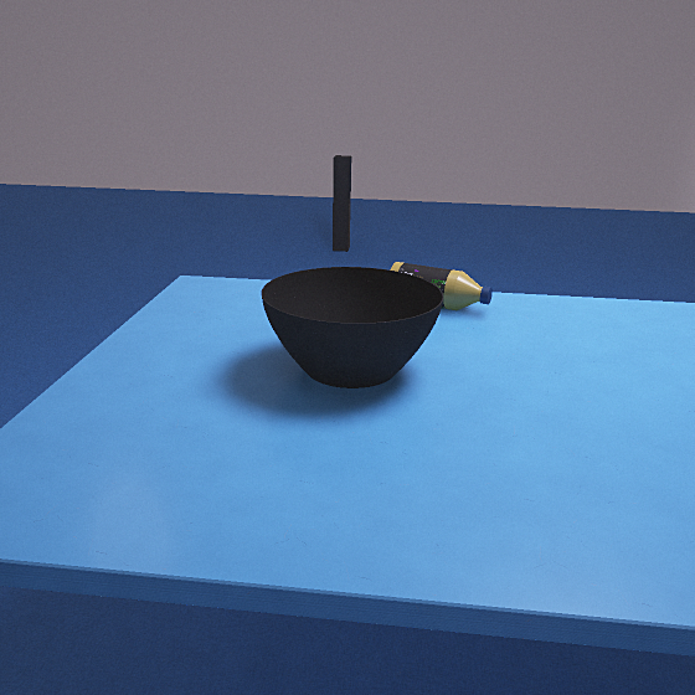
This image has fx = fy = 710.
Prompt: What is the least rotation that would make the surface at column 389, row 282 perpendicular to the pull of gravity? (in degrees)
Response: 76

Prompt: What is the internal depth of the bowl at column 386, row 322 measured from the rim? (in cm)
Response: 11.1

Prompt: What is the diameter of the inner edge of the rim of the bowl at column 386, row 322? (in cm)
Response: 24.0

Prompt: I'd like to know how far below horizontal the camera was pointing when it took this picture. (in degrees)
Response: 22

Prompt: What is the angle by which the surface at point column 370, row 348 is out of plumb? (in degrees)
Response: 22

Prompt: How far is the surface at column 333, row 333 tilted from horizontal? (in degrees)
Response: 77

